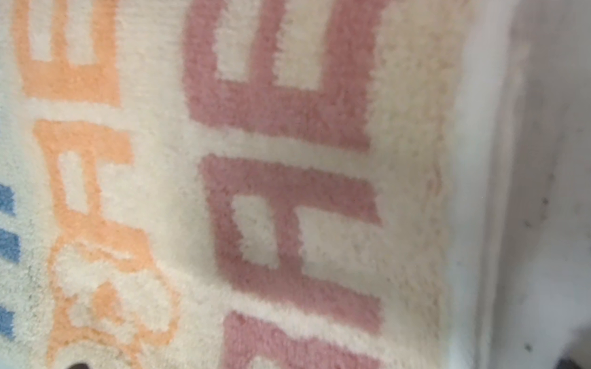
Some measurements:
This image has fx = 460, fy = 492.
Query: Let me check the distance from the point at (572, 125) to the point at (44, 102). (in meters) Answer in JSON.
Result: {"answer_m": 0.130}
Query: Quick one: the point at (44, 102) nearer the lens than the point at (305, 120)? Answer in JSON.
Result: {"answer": false}
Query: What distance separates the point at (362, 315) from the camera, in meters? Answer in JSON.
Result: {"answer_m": 0.100}
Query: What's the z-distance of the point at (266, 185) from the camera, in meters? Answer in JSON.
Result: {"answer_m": 0.100}
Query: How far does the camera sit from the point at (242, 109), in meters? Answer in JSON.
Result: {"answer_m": 0.094}
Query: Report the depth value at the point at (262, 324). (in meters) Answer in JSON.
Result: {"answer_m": 0.116}
